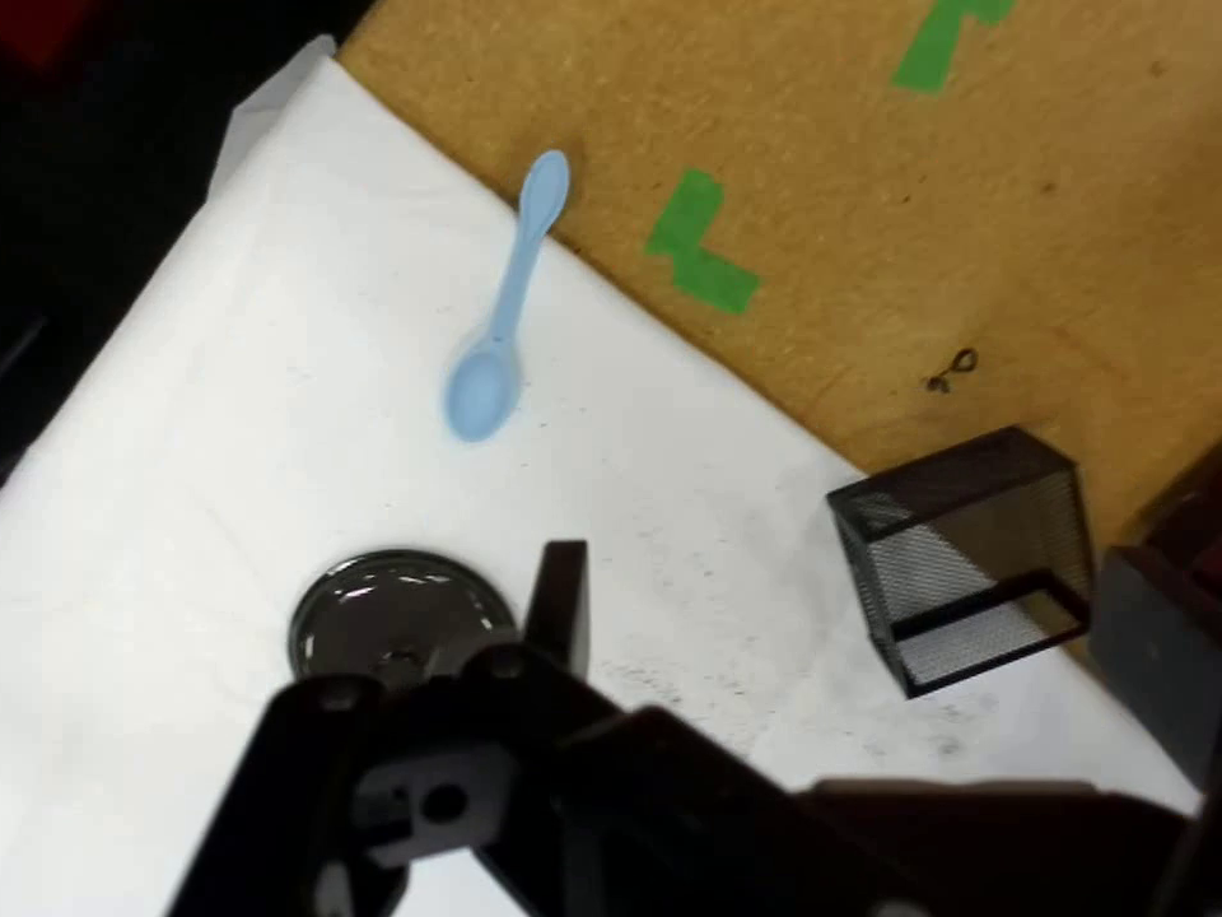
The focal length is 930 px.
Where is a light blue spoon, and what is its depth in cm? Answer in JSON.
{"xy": [484, 383], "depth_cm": 45.9}
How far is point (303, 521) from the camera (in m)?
0.477
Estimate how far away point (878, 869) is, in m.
0.074
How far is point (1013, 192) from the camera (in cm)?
46.0
